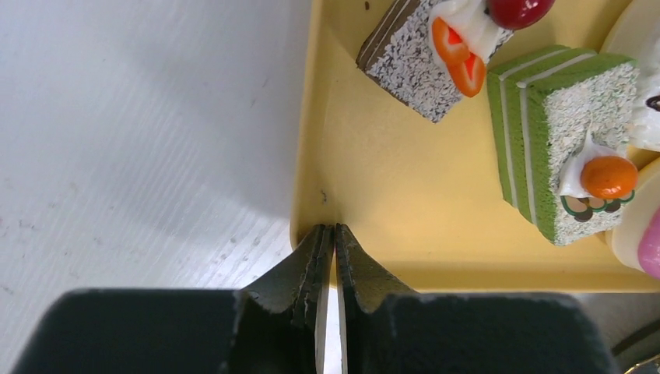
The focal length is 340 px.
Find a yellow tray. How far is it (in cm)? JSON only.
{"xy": [366, 195], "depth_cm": 14.0}
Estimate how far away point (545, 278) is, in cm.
17.3
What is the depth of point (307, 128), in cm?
12.4
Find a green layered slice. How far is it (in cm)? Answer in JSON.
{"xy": [545, 132], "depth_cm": 10.6}
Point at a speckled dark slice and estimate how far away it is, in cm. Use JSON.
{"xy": [405, 65], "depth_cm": 10.2}
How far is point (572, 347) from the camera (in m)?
0.030
